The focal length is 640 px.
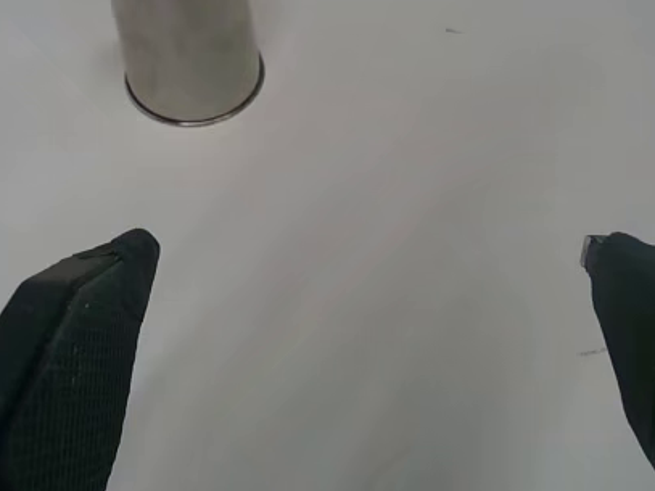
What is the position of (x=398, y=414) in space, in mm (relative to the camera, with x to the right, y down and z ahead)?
(22, 52, 202)

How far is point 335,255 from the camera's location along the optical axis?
0.227m

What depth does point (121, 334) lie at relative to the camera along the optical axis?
3.39 inches

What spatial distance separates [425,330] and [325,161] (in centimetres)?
7.7

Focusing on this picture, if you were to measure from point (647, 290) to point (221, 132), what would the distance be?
197 millimetres

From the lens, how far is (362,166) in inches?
9.68

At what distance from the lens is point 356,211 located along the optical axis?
236mm

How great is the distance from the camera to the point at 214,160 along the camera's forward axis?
0.247m

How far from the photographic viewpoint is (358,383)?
20.6 cm

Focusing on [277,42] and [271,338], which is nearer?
[271,338]

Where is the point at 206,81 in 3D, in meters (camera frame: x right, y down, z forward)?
(-0.046, -0.063, 0.238)

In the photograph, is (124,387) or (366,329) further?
(366,329)

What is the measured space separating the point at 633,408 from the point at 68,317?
2.88 inches

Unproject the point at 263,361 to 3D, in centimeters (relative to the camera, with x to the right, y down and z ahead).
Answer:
(-2.1, 3.7, 20.8)

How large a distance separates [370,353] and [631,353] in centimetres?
12.8

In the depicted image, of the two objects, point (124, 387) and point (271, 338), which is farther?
point (271, 338)

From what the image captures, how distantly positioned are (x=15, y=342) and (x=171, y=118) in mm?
198

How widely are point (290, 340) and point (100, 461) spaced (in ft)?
0.444

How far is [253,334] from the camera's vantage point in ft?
0.697

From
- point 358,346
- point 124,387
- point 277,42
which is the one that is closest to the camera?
point 124,387

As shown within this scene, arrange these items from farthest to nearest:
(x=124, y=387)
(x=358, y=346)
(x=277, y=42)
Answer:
(x=277, y=42), (x=358, y=346), (x=124, y=387)

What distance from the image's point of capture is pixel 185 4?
20.8cm

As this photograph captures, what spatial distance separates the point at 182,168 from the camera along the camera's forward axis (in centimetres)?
24.5
